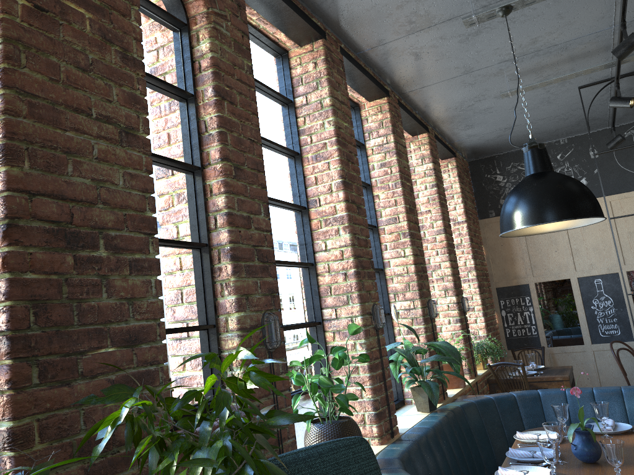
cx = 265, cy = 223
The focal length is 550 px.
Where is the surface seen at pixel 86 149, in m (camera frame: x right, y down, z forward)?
(-0.50, -0.21, 1.53)

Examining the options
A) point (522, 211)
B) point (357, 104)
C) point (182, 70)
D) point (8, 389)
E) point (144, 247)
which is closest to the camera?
point (8, 389)

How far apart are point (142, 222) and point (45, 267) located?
38cm

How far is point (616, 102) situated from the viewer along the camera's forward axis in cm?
454

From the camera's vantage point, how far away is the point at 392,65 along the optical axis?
162 inches

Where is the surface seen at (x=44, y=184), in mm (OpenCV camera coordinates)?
(-560, -100, 1387)

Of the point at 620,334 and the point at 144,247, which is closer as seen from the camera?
the point at 144,247

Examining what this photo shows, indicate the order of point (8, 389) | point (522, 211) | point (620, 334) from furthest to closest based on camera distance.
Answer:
point (620, 334) > point (522, 211) > point (8, 389)

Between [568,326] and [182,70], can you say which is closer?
[182,70]

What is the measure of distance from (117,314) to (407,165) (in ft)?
11.4

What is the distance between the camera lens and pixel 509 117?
560 centimetres

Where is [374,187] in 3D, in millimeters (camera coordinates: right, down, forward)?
(874, -292, 4377)

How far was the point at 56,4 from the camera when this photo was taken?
5.04 feet

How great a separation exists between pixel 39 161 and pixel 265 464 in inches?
36.0

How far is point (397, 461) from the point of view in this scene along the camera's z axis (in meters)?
2.58

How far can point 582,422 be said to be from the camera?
109 inches

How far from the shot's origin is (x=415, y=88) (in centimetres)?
458

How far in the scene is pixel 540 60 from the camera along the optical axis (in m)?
4.33

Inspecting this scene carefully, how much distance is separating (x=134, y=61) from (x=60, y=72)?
33cm

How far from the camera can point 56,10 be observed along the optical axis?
1.53 meters

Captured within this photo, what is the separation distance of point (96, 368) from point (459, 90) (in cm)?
424

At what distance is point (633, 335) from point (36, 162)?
6728mm

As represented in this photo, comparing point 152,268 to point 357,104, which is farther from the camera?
point 357,104
